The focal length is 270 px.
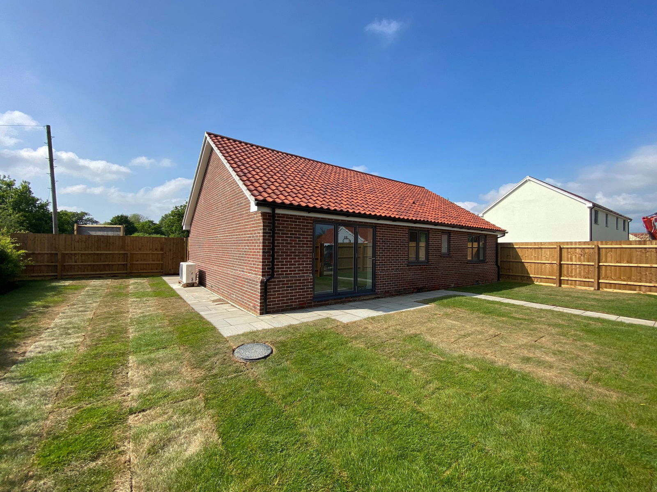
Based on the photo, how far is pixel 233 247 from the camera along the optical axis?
8273mm

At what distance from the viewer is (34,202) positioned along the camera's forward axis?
3164 centimetres

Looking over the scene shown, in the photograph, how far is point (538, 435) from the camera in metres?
2.37

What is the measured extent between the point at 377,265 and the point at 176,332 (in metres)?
5.89

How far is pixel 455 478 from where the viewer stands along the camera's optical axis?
1.93 meters

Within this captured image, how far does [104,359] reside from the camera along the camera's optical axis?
3889 millimetres

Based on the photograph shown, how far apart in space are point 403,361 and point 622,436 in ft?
7.09

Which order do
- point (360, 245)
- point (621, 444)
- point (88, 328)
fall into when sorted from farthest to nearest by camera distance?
point (360, 245)
point (88, 328)
point (621, 444)

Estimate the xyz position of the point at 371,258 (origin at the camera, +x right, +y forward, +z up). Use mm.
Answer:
(1375, 8609, -388)

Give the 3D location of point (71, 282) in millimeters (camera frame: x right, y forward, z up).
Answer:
(-10909, 11391, -1558)

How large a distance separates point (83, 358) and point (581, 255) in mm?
16549

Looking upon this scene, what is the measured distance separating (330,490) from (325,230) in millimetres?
6223

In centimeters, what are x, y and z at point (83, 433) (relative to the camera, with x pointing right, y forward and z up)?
(-217, 238, -167)

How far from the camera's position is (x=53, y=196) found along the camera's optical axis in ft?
50.4

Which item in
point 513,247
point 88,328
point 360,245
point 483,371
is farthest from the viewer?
point 513,247

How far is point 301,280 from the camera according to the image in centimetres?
711

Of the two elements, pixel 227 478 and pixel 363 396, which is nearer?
pixel 227 478

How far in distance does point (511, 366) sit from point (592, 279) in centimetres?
1146

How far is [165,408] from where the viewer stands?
2.75 m

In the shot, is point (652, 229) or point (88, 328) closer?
point (88, 328)

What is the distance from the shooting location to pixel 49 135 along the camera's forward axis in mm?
15695

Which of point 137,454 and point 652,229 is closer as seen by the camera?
point 137,454

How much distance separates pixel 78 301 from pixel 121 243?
7373 millimetres
